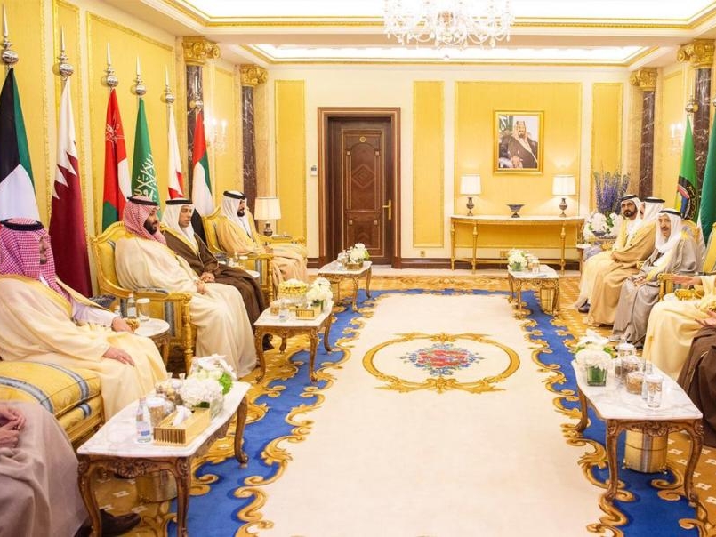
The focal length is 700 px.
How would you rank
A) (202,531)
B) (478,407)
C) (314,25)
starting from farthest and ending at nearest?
1. (314,25)
2. (478,407)
3. (202,531)

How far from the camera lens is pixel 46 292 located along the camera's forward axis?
4.60m

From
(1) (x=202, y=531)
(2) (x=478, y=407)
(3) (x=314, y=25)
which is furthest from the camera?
(3) (x=314, y=25)

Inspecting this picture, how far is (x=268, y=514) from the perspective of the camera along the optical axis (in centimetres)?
377

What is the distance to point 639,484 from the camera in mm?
4005

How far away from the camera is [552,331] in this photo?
311 inches

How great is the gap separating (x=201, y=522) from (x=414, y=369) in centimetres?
312

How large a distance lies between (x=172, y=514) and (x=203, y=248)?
4.55 metres

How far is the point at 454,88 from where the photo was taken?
41.2 ft

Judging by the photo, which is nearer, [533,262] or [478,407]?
[478,407]

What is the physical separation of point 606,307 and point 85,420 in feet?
19.9

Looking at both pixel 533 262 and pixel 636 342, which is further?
pixel 533 262

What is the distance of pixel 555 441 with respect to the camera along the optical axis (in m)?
4.71

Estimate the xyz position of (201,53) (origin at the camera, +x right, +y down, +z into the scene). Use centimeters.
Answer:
(-203, -279, 924)

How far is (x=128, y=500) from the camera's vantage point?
13.1 feet

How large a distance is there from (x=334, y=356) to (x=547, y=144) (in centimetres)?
739

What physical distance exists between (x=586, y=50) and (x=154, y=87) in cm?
730

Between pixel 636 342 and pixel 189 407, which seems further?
pixel 636 342

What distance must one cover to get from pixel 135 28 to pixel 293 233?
18.1 ft

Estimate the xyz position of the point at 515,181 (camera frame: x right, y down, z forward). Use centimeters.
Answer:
(287, -158, 1267)

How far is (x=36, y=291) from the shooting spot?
14.9ft

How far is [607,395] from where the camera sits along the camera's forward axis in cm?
404

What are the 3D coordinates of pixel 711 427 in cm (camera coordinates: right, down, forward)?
(239, 107, 465)
